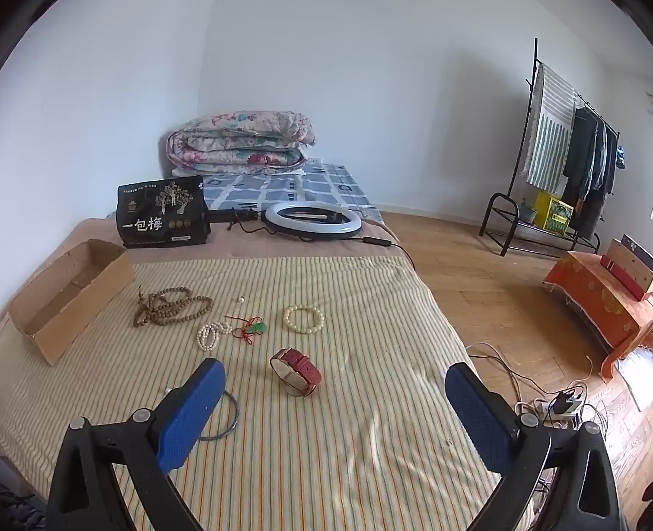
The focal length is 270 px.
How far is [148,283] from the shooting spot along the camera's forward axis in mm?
414

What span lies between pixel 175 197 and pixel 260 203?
36.0cm

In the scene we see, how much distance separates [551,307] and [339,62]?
193.6 cm

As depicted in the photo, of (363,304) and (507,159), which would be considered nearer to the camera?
(363,304)

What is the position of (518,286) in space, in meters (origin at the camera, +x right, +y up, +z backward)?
(1.083, -0.103, -1.217)

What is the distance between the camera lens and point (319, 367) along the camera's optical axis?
316mm

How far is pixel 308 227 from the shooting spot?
0.601m

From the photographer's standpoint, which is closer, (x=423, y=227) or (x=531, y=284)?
(x=531, y=284)

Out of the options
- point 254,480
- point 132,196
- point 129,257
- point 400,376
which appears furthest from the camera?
point 132,196

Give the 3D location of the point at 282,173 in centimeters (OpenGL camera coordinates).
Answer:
(-21.8, 46.0, -126.4)

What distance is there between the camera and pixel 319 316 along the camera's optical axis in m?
0.392

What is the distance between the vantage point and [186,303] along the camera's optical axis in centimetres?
37.9

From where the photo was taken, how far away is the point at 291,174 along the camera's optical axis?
1.280 metres

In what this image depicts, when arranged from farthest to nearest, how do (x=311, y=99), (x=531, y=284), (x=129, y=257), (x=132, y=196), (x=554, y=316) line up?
(x=311, y=99) > (x=531, y=284) > (x=554, y=316) > (x=132, y=196) > (x=129, y=257)

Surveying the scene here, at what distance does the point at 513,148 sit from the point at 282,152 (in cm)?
187.1

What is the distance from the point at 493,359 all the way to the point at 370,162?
57.02 inches

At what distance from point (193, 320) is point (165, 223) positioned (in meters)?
0.299

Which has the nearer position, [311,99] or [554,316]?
[554,316]

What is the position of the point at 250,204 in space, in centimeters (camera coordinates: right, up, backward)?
(-24.9, 20.2, -83.8)

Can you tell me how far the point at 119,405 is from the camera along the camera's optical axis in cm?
21.0

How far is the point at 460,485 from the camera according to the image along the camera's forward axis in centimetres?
17.9

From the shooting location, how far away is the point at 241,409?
0.822 ft

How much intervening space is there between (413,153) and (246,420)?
1.891 metres
